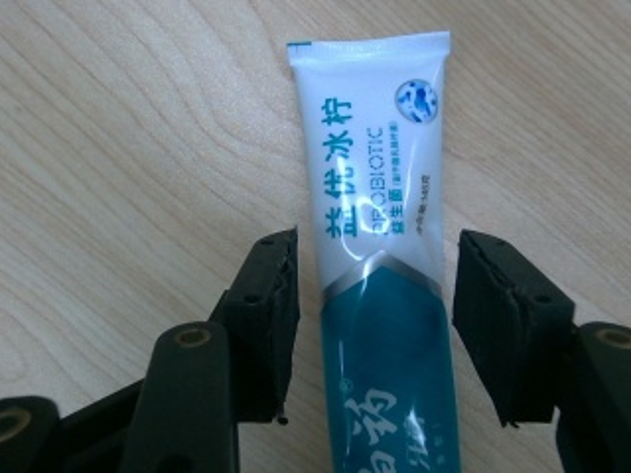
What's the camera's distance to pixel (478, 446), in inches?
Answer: about 4.9 inches
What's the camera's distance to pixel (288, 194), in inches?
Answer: about 5.1 inches
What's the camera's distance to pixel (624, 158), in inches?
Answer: about 4.9 inches
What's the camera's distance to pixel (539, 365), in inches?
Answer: about 2.7 inches
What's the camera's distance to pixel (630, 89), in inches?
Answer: about 4.9 inches
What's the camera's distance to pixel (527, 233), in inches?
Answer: about 4.9 inches
